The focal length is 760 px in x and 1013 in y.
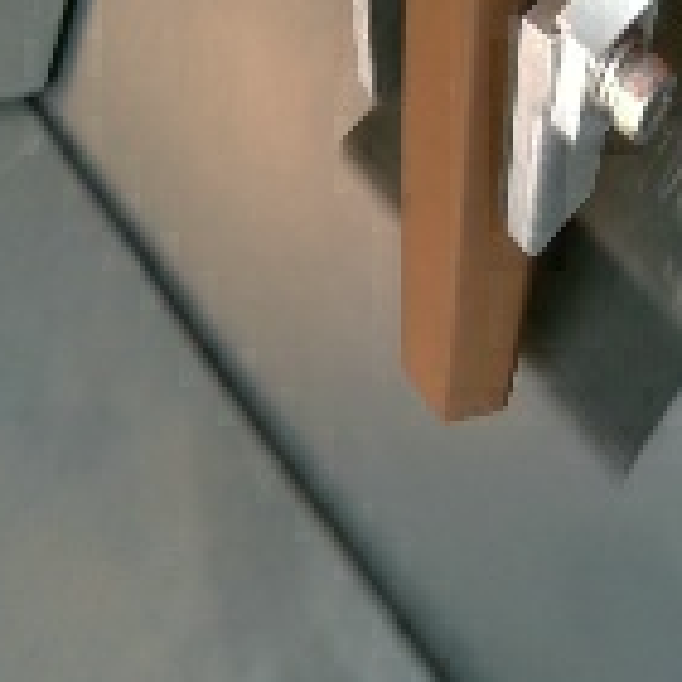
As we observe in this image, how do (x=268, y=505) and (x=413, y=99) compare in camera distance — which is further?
(x=268, y=505)

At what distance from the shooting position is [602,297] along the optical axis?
0.23 meters

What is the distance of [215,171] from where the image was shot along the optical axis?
33.8 cm

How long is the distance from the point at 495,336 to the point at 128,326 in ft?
0.76

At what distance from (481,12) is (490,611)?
21.8cm

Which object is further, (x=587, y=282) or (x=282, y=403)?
(x=282, y=403)

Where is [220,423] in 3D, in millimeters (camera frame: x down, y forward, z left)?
(26, 341, 51)

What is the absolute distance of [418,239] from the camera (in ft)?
0.51

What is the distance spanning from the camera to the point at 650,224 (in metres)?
0.22

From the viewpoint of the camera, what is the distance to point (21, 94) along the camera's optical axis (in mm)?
391

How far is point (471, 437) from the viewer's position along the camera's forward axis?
11.23 inches

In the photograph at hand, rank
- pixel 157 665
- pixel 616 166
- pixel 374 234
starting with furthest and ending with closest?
pixel 157 665, pixel 374 234, pixel 616 166

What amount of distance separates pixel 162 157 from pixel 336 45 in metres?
0.11

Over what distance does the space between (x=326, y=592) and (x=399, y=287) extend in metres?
0.10

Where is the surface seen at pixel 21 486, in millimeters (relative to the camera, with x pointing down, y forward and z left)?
(46, 346, 136)

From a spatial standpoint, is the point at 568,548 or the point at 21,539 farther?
the point at 21,539

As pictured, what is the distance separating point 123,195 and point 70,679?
0.16m

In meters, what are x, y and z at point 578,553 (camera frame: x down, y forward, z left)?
(0.058, 0.268, -0.086)

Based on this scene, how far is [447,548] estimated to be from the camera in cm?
30.2

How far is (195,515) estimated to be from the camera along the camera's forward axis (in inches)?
13.11

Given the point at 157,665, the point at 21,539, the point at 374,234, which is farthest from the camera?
the point at 21,539

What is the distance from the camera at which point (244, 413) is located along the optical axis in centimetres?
34.3

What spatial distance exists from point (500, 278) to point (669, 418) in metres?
0.12
